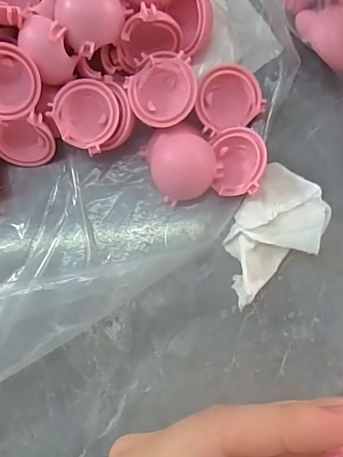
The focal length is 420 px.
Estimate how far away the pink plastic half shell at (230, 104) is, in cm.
19.2
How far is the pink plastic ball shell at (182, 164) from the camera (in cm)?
19.5
